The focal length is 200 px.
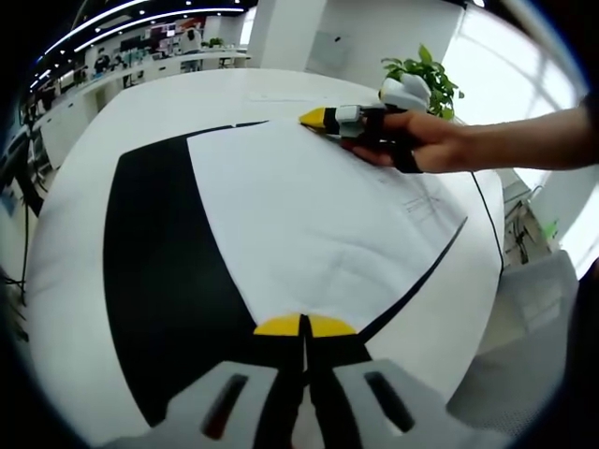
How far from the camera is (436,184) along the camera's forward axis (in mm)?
285

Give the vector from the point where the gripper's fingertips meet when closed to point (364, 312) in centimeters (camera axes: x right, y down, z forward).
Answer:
(4.3, 0.7, 1.5)

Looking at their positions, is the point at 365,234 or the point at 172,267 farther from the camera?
the point at 365,234

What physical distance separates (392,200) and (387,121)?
102mm

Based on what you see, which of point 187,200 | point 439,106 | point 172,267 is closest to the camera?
point 172,267

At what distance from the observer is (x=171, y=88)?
40.2 cm

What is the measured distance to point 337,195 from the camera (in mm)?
203

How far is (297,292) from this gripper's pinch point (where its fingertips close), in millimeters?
21

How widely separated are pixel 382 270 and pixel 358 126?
0.609ft

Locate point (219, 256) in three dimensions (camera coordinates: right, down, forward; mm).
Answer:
(-61, 24, 137)

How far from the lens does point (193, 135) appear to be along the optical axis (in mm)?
234

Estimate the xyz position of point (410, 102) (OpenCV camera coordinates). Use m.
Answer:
(0.143, -0.161, 0.194)

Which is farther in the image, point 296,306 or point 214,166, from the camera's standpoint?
point 214,166

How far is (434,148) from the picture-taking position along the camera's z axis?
0.590 ft

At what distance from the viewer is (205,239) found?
14.2 cm

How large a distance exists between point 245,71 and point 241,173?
0.778 m

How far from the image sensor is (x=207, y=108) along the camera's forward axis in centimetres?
30.4

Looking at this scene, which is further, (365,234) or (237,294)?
(365,234)

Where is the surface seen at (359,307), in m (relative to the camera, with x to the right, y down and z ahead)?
(0.043, 0.062, 0.133)

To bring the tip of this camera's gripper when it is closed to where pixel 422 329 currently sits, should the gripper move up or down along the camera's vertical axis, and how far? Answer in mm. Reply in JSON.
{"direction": "down", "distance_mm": 35}

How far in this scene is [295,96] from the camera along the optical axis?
444mm

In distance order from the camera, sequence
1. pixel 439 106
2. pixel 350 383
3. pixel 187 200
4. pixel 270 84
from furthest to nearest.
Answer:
1. pixel 439 106
2. pixel 270 84
3. pixel 187 200
4. pixel 350 383

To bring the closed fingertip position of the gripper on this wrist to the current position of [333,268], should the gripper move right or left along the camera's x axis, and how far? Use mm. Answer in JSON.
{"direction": "right", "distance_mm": 21}

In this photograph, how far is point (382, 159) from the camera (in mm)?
239

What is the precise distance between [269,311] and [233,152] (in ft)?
0.605

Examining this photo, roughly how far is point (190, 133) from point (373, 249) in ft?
0.942

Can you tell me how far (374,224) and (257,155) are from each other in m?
0.153
